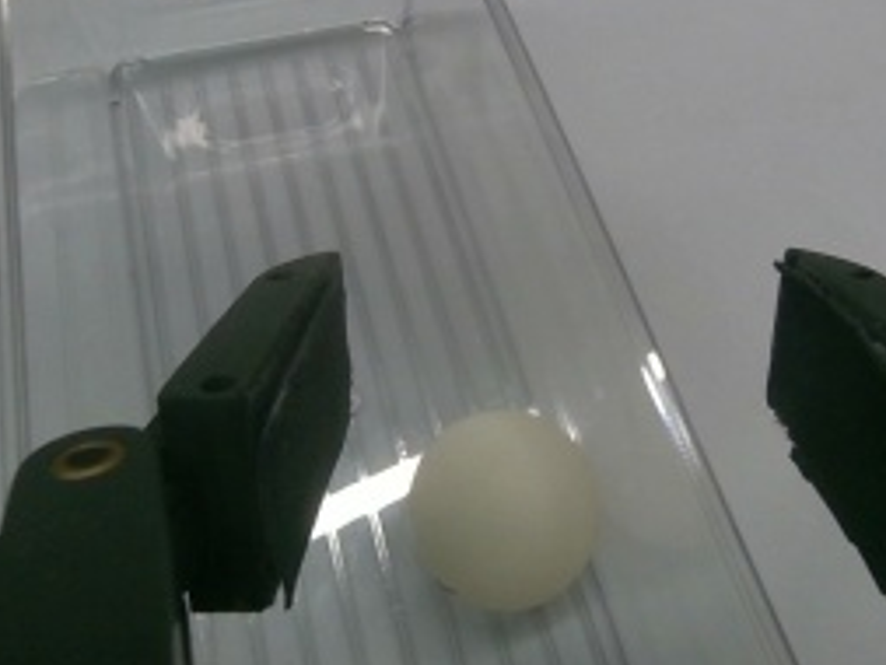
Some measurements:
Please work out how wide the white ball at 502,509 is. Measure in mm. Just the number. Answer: 37
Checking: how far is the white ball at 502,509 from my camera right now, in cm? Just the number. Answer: 14.5
